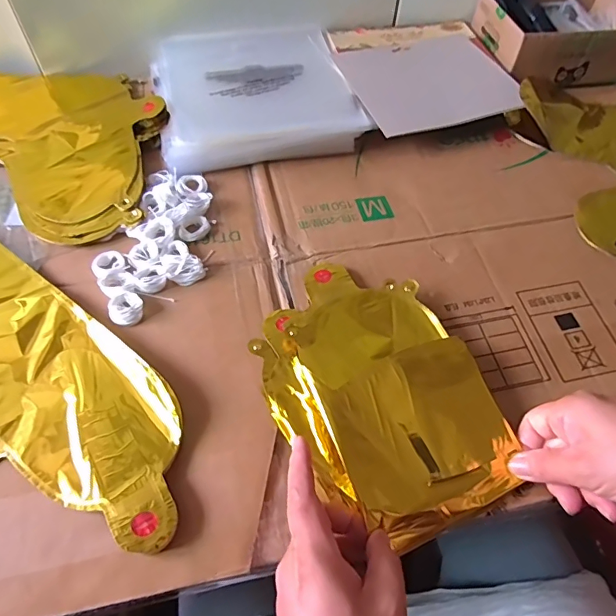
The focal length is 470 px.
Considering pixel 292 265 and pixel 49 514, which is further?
pixel 292 265

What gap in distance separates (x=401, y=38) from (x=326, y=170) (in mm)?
263

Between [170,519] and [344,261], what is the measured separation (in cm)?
25.9

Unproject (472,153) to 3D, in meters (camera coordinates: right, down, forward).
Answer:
(0.188, -0.178, 0.536)

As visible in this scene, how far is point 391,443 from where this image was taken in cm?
33.0

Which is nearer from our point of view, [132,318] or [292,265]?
[132,318]

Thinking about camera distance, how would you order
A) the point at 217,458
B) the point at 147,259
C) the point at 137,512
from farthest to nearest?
the point at 147,259
the point at 217,458
the point at 137,512

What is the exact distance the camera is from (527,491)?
34.0 centimetres

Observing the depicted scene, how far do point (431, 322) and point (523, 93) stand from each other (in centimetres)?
35.1

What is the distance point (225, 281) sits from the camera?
0.42 meters

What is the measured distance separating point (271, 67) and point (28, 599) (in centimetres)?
56.8

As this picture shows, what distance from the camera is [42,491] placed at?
0.32 meters

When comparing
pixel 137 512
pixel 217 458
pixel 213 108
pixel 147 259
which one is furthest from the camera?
pixel 213 108

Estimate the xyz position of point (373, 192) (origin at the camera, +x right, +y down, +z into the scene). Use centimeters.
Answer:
(6.9, -12.2, 49.4)

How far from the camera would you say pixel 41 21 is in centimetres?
55.5

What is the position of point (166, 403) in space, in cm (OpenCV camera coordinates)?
(-10.4, 7.0, 34.2)

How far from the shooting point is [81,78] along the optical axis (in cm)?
58.7

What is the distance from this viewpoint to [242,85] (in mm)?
547

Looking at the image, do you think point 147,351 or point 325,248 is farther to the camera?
point 325,248

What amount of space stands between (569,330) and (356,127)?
297 millimetres

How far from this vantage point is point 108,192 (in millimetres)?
462

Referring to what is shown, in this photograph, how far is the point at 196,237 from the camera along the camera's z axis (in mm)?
448

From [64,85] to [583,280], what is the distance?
633 millimetres
